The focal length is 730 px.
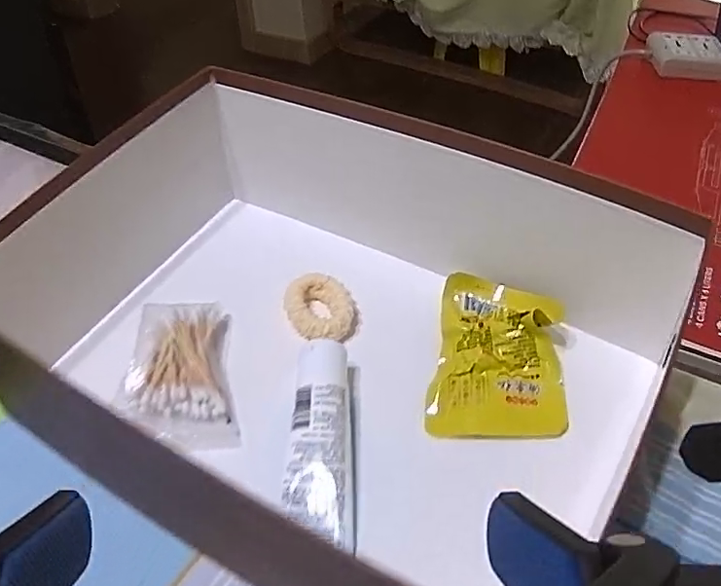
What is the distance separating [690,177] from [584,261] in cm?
38.9

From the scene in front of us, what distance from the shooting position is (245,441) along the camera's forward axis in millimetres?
402

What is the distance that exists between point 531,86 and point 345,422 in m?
1.84

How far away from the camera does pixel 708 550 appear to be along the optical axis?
34.1cm

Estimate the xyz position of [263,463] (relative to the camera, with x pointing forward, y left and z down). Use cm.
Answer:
(39.0, 5.3, 9.4)

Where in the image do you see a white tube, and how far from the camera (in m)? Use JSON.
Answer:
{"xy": [323, 445], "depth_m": 0.375}

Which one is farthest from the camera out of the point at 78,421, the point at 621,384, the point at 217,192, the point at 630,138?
the point at 630,138

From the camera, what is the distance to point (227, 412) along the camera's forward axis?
0.41 meters

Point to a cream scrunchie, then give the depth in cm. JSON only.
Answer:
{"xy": [320, 308], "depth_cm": 47.0}

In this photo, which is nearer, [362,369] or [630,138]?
[362,369]

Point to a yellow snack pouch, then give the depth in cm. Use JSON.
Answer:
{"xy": [491, 358], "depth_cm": 41.9}

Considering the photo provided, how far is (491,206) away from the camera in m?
0.42

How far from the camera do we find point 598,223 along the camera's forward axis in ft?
1.27

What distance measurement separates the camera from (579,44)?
177.9cm

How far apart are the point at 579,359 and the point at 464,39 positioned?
5.640ft

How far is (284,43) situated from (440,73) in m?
0.51

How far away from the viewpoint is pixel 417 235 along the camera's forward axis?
47.6 centimetres

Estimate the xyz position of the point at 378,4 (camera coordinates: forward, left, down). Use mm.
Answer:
(2299, -72, -965)

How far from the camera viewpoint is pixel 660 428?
1.305 feet

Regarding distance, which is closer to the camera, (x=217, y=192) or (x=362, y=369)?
(x=362, y=369)
